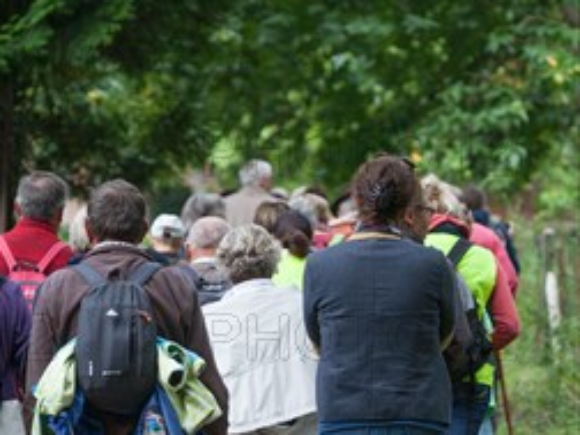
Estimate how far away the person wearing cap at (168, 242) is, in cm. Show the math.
Opposite edges: (168, 214), (168, 263)
Physical size ≈ 24.7 cm
Apparent size = 263 - 214 = 49 px
Focal length ≈ 5090 px
Depth = focal length * physical size / apparent size = 5090 * 24.7 / 49 = 2565.8 cm
